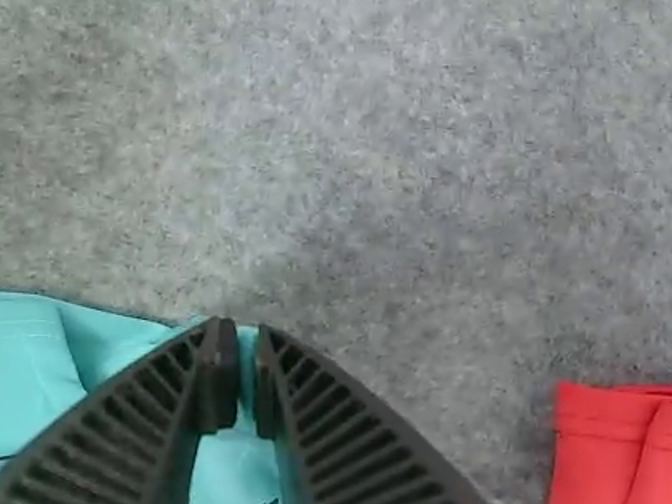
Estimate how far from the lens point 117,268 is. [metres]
0.267 m from the camera.
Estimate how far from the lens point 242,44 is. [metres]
0.280 m from the camera.
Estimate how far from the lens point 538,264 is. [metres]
0.299 m from the camera.
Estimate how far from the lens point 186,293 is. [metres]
0.271 m from the camera.
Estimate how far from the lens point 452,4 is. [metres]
0.297 m from the camera.
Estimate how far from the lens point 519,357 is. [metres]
0.296 m from the camera.
